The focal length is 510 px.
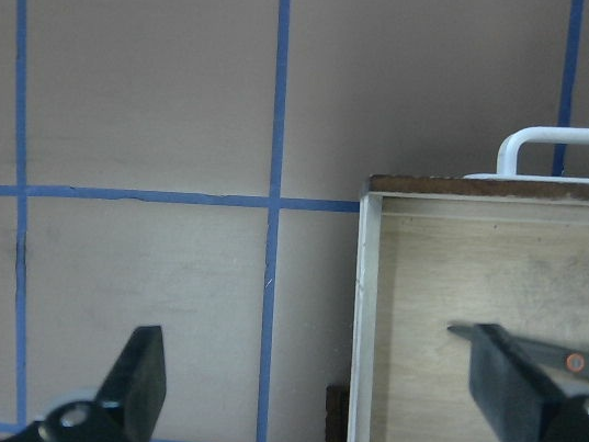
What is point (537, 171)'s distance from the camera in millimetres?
441

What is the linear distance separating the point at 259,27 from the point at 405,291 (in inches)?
10.09

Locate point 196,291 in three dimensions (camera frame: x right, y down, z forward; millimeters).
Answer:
(-91, 65, 475)

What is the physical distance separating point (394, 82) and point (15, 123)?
346 millimetres

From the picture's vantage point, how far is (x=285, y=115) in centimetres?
44.9

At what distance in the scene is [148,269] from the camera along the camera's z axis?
47.6cm

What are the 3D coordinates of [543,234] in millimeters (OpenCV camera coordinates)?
(164, 9, 343)

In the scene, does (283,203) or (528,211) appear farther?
(283,203)

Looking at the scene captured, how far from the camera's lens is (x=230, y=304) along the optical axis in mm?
475

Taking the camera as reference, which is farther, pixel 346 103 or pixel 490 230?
pixel 346 103

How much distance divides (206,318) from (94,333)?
0.363ft

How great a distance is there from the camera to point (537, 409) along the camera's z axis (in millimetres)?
108

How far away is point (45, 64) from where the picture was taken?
1.500 ft

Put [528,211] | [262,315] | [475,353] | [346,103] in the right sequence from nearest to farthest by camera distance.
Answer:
[475,353] < [528,211] < [346,103] < [262,315]

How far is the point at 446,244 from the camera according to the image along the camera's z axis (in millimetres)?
347

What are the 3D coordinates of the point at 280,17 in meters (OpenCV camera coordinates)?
(-0.012, -0.176, 0.438)

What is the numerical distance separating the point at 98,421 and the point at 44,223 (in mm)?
430

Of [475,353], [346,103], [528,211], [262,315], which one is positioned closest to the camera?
[475,353]

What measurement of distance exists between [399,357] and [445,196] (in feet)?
0.401

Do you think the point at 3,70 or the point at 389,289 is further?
the point at 3,70

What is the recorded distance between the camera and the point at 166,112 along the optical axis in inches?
17.94

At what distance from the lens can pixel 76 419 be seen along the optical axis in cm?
9.6

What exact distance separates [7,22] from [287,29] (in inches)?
10.14
